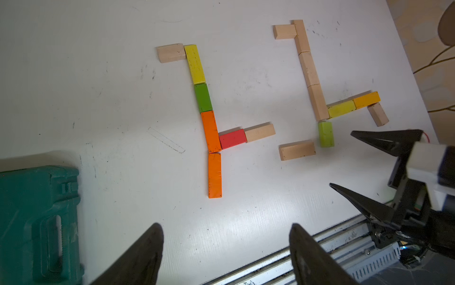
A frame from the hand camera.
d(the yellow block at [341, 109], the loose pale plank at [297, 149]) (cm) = 17.1
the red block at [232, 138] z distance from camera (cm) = 35.7
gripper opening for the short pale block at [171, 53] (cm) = 3.9
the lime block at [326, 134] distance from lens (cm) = 40.0
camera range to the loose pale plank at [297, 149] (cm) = 38.1
